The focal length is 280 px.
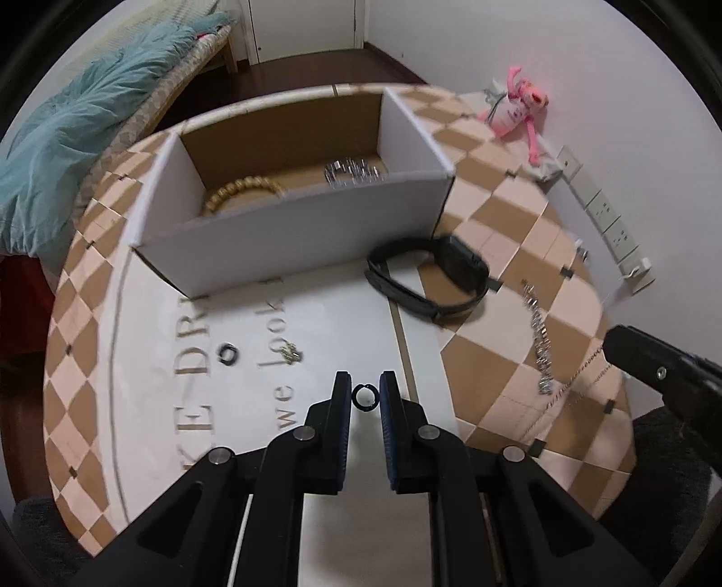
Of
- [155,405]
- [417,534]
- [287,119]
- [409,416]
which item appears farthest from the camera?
[287,119]

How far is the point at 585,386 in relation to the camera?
153 millimetres

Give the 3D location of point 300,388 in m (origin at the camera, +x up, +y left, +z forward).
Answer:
(-0.048, 0.036, 0.154)

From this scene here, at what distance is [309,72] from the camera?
4.215 feet

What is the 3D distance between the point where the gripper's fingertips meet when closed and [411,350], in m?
0.05

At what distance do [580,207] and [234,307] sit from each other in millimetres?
849

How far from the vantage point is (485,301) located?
179 mm

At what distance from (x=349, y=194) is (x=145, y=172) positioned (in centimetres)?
31.3

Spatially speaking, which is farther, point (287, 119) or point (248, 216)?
point (287, 119)

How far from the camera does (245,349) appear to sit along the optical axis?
162 mm

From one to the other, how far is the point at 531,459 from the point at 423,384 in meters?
0.10

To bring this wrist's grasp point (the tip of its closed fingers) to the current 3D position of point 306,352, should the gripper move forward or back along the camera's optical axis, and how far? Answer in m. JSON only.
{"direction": "forward", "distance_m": 0.032}

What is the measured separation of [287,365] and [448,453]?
114mm

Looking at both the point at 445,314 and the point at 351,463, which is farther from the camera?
the point at 445,314

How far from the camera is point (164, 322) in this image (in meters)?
0.17

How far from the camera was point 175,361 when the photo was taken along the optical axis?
0.15 meters

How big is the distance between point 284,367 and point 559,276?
0.22 m

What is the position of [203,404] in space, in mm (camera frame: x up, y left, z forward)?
(-61, 100, 146)

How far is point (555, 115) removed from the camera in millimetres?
503

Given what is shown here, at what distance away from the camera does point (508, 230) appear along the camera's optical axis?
0.673 feet

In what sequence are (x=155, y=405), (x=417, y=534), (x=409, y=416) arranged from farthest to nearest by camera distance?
1. (x=155, y=405)
2. (x=417, y=534)
3. (x=409, y=416)

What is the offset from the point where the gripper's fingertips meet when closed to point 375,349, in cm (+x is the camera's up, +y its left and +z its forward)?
(0.9, -0.8, 3.4)

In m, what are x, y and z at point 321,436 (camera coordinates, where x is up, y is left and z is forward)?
(-0.042, 0.013, 0.082)

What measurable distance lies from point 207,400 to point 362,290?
4.87 inches

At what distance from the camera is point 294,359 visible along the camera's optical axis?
16.1 centimetres

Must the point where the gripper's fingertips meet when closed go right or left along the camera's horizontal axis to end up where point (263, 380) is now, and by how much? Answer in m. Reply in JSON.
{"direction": "left", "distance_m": 0.059}
